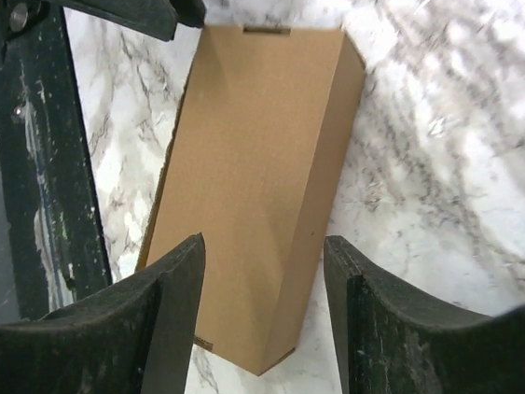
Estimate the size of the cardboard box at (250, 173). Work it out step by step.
Real size ≈ 17.7 cm
Endpoints: (206, 347), (288, 30)
Size in pixels = √((288 − 206)² + (347 − 30)²) = 327 px
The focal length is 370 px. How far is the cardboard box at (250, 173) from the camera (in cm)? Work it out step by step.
Depth = focal length × real size / size in pixels = 370 × 17.7 / 327 = 20.0 cm
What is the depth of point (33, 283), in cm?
35.1
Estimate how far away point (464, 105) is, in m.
0.202
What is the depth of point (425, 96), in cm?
21.2
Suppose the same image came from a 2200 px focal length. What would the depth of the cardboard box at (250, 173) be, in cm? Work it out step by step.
Depth = focal length × real size / size in pixels = 2200 × 17.7 / 327 = 119.1 cm
